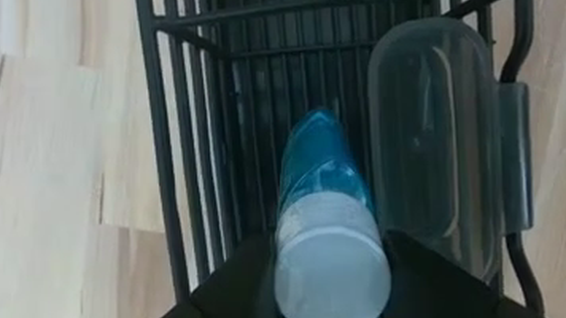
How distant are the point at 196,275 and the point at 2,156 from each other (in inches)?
3.66

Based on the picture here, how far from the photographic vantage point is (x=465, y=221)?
4.91 inches

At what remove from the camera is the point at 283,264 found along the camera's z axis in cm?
9.3

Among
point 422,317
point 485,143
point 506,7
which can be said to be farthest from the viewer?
point 506,7

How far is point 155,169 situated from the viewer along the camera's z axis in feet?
0.677

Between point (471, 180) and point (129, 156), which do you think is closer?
point (471, 180)

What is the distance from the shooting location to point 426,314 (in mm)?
76

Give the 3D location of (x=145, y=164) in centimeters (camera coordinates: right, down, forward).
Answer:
(-5.5, 0.2, 20.6)

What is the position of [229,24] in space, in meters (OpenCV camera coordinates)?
(-0.020, -0.051, 0.197)

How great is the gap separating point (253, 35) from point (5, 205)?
0.124 m

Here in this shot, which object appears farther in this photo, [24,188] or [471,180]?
[24,188]

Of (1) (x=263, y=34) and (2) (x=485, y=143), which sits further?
(1) (x=263, y=34)

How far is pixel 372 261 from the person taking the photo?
0.300ft

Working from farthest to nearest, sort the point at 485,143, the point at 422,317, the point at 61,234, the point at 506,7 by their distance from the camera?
1. the point at 61,234
2. the point at 506,7
3. the point at 485,143
4. the point at 422,317

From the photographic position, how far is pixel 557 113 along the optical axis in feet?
0.637

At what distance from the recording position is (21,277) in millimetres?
215

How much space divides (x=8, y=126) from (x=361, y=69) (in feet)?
0.469

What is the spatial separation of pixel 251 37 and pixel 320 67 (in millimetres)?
29

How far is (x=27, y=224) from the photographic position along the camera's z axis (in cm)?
21.2

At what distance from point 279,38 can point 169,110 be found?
5.1cm

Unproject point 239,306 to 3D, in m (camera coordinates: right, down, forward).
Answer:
(-0.006, 0.020, 0.071)

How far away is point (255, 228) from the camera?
206 mm

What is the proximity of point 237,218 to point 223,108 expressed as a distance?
1.72 inches
